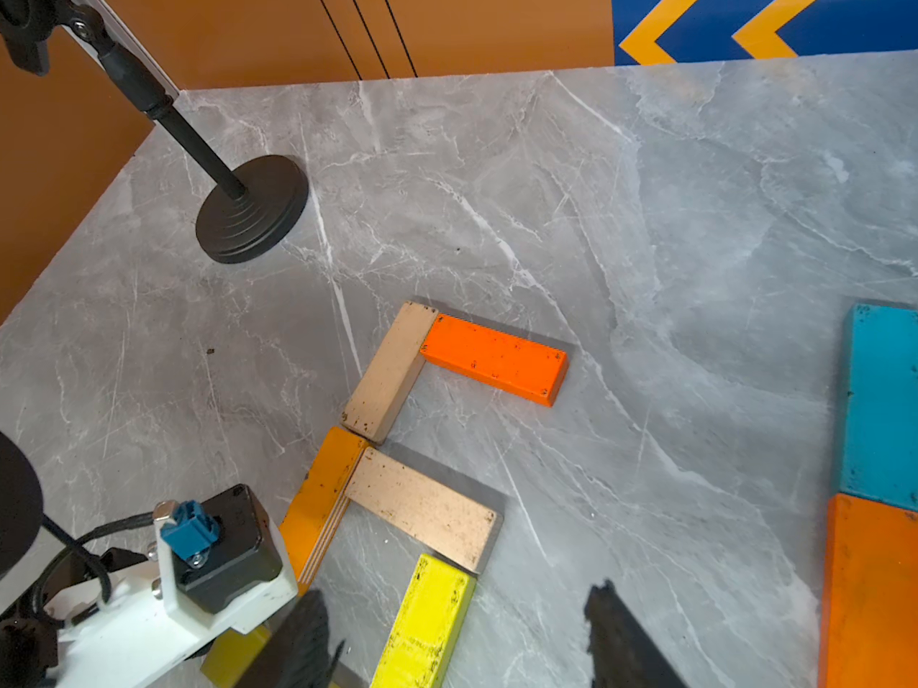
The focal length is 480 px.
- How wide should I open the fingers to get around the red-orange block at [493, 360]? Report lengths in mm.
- 32mm
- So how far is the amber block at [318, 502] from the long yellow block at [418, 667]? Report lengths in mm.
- 101mm
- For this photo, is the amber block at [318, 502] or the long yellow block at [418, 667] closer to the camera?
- the long yellow block
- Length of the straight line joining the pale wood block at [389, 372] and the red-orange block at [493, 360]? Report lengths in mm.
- 69mm
